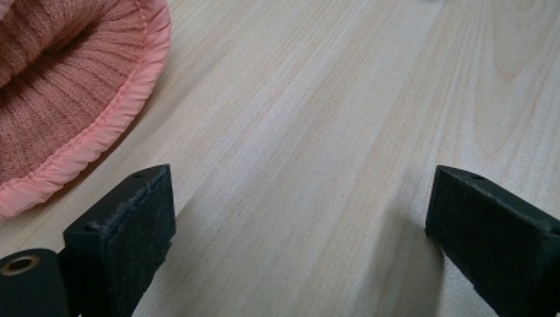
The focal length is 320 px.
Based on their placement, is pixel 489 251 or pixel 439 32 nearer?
pixel 489 251

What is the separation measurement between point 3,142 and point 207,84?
71mm

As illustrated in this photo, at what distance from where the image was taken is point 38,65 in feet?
0.318

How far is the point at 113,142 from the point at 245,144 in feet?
0.156

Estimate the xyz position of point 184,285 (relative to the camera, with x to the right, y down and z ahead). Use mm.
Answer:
(-30, 39, 96)

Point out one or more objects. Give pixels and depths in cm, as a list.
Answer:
- pink glove (31,110): 9.5 cm

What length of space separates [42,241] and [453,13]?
0.199 meters

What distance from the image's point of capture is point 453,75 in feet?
0.452

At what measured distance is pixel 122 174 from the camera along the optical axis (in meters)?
0.112

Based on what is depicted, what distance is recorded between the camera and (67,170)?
0.101 meters

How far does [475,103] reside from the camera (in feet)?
0.429

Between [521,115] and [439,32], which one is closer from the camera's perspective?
[521,115]

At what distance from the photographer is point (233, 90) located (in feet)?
0.431

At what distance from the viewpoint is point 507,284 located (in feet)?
0.215

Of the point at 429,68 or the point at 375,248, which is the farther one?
the point at 429,68

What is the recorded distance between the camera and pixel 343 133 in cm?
12.3

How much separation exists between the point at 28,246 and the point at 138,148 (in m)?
0.047

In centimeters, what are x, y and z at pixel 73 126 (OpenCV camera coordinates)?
(-7.0, -1.1, 10.4)
